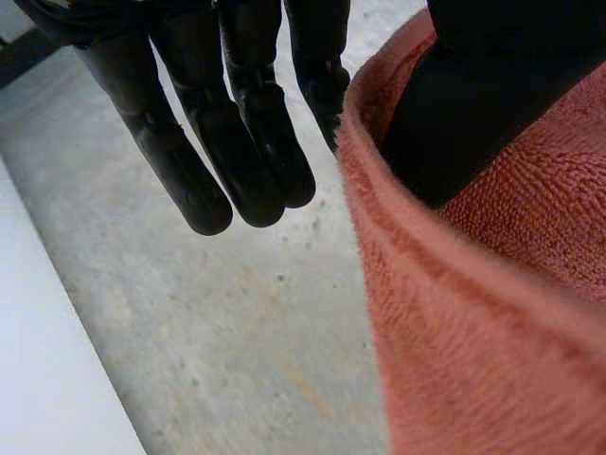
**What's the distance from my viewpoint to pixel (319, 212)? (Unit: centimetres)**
Approximately 62.0 cm.

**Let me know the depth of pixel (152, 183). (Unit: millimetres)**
742 mm or so.

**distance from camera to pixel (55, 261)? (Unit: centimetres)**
About 70.9 cm.

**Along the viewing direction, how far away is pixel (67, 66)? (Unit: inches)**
Depth: 39.7 in.

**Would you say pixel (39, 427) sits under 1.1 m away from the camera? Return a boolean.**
True

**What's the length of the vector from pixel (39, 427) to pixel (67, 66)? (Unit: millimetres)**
About 935 mm, straight-line.

